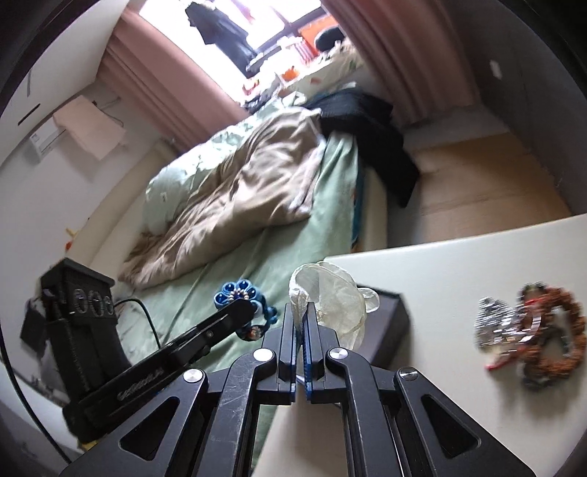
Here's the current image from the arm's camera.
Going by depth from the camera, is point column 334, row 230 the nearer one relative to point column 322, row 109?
Yes
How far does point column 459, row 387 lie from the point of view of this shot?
5.6 inches
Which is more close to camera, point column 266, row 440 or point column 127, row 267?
Point column 266, row 440
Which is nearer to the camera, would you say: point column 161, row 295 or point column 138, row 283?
Point column 161, row 295
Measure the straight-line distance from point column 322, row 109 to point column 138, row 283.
51.6 inches
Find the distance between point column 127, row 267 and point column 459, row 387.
71.3 inches
